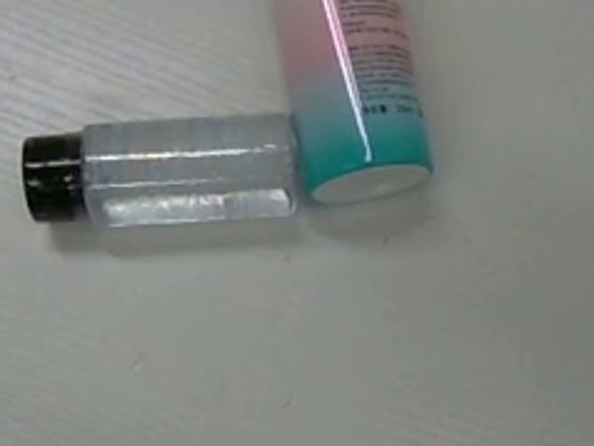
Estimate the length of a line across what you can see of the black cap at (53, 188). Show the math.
Actual span ≈ 2.8 cm
Edges: (53, 135), (53, 220)
Span in pixels = 220 - 135 = 85 px
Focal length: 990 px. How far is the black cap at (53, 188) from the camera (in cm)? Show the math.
Distance from the camera = focal length × actual span / span in pixels = 990 × 2.8 / 85 = 32.6 cm
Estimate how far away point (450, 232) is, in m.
0.35
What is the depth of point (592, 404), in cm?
34.7
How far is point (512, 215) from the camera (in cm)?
35.4
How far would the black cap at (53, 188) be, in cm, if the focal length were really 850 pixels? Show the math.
Distance from the camera = focal length × actual span / span in pixels = 850 × 2.8 / 85 = 28.0 cm
